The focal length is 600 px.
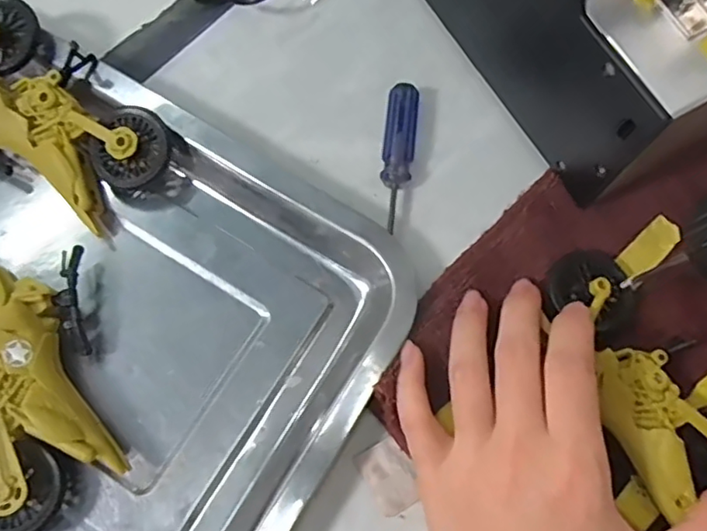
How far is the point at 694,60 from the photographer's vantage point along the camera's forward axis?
0.749 feet

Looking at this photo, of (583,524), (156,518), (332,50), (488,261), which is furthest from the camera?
(332,50)

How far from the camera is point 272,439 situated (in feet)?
0.828

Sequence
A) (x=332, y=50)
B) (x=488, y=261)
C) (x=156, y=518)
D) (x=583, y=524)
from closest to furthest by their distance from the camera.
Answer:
(x=583, y=524)
(x=156, y=518)
(x=488, y=261)
(x=332, y=50)

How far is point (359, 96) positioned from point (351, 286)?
102 millimetres

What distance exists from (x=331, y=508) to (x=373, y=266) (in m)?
0.106

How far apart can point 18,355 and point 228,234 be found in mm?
103

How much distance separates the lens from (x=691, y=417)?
9.77 inches

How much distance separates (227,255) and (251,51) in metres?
0.114

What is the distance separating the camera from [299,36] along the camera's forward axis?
12.52 inches

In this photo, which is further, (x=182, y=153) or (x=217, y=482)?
(x=182, y=153)

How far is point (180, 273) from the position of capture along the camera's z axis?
0.276 meters

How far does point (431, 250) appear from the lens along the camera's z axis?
0.289 meters

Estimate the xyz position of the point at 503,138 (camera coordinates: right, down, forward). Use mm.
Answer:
(74, -63, 302)

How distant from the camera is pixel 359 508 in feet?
0.817

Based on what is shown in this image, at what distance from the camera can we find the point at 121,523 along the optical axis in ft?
0.783

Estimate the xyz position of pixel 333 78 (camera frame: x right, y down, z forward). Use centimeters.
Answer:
(-1.1, -9.7, 31.2)

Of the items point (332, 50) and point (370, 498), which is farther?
point (332, 50)

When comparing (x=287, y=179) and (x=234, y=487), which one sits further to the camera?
(x=287, y=179)

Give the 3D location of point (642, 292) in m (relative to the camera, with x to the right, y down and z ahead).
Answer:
(0.127, 0.012, 0.266)

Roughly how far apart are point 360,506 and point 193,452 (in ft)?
0.243

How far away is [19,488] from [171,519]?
59mm

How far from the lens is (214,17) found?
325 mm
